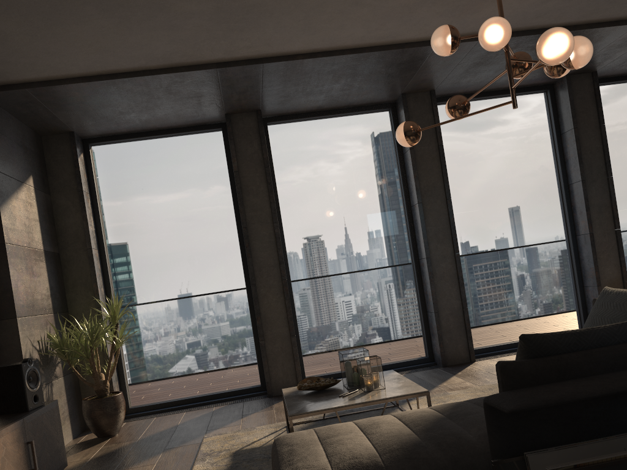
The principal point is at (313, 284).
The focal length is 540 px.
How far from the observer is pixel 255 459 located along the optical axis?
3.58m

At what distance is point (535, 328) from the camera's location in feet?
20.7

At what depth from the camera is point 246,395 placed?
19.1 ft

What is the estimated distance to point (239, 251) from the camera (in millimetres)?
5950

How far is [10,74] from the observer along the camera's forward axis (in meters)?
4.15

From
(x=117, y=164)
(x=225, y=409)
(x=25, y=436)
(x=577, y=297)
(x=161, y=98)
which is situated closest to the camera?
(x=25, y=436)

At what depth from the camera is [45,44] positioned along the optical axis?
379 cm

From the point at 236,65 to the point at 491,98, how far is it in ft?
10.7

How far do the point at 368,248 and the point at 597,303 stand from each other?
9.01 feet

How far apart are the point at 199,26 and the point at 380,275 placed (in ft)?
10.7

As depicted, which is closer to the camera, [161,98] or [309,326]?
[161,98]

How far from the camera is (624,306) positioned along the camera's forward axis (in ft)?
11.5

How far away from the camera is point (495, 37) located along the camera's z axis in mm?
3148

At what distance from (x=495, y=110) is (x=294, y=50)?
2.90 meters

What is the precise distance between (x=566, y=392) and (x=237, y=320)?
169 inches

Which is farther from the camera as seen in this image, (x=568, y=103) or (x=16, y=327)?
(x=568, y=103)

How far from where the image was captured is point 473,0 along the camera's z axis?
4.09 m

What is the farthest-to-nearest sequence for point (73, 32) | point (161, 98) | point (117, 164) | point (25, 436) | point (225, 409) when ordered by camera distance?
point (117, 164)
point (225, 409)
point (161, 98)
point (73, 32)
point (25, 436)

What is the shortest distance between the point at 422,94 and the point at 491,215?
159 cm

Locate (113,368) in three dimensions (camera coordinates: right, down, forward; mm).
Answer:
(-1874, 789, 5068)

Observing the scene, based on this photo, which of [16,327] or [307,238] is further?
[307,238]

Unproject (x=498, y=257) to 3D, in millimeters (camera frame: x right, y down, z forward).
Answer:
(2141, -309, 6270)

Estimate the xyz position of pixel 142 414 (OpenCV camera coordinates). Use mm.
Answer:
(-1805, 1372, 5703)
